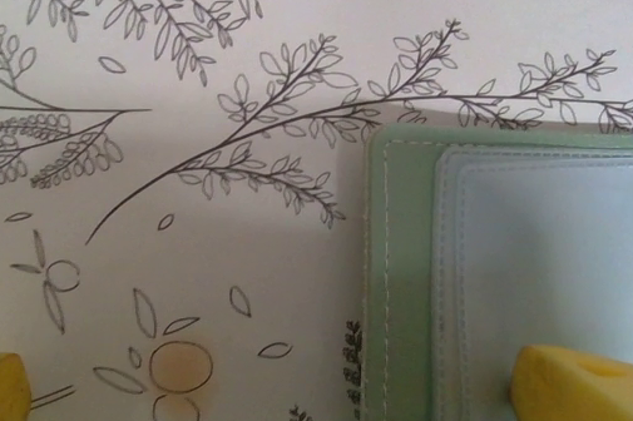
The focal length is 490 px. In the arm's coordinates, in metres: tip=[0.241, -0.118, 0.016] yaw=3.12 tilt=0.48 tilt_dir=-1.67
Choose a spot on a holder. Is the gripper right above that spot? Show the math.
Holder: at (400, 307)
Spot straight below the gripper: (268, 362)
Offset right in the image ≈ 0.027 m
Offset up in the image ≈ 0.012 m
Image right, in the arm's axes = (cos(yaw), sin(yaw)) = (cos(3.12), sin(3.12)) = (-1.000, 0.022)
Image up, in the arm's axes = (-sin(yaw), cos(yaw)) = (-0.022, -1.000)
Move = offset right × image right + offset up × image up = 0.027 × (-1.000, 0.022) + 0.012 × (-0.022, -1.000) = (-0.027, -0.011) m
New position = tip + move = (0.241, -0.118) + (-0.027, -0.011) = (0.214, -0.129) m
Distance to move = √((-0.027)² + (-0.011)²) = 0.029 m
Lined up (within 0.02 m)? 0.029 ≥ 0.02, so no
